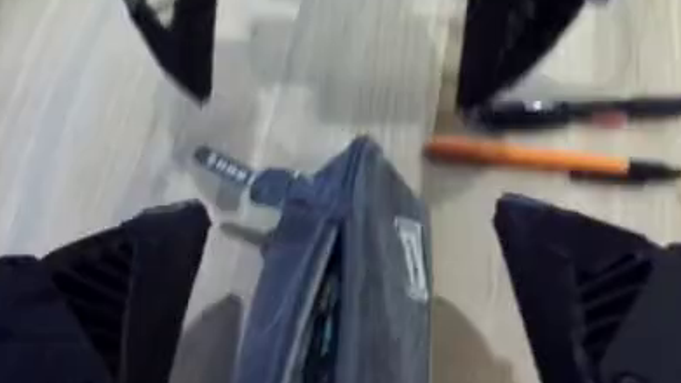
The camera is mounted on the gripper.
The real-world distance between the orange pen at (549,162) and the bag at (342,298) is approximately 7 inches.
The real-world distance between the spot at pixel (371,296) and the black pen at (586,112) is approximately 8 inches.
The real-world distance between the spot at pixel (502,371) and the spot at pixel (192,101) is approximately 9 inches.
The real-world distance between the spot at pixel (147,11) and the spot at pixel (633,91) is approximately 11 inches.
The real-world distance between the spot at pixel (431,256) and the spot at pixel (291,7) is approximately 7 inches.
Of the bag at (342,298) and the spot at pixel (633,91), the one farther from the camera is the spot at pixel (633,91).
